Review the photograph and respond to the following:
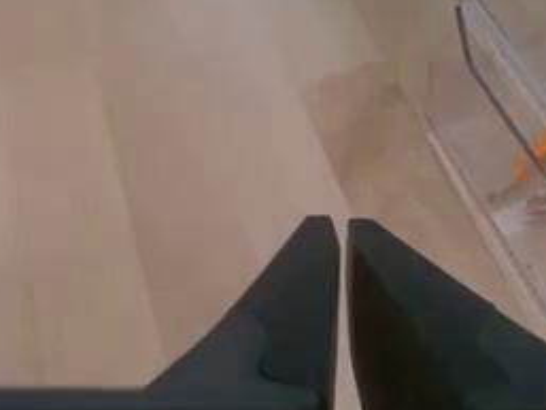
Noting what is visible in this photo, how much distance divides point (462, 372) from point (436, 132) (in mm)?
257

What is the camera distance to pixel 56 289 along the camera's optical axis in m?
0.287

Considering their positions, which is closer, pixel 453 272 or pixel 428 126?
pixel 453 272

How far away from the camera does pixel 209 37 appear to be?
1.137 feet

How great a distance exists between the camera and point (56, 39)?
1.156 ft

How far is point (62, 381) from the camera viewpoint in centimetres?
27.0

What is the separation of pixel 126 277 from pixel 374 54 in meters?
0.158

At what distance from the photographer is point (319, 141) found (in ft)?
1.028

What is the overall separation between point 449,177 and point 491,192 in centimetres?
1.9

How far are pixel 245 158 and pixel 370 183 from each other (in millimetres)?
57

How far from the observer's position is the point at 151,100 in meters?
0.330

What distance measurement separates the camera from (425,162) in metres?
0.305

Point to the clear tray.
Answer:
(485,49)

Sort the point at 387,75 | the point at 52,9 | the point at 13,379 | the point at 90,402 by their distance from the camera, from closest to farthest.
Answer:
the point at 90,402
the point at 13,379
the point at 387,75
the point at 52,9

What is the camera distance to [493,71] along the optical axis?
325 mm

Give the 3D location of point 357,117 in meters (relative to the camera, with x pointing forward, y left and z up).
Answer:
(0.318, -0.039, 0.040)

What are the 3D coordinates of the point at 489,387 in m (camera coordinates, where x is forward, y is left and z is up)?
(0.062, -0.019, -0.016)

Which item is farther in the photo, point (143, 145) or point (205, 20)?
point (205, 20)
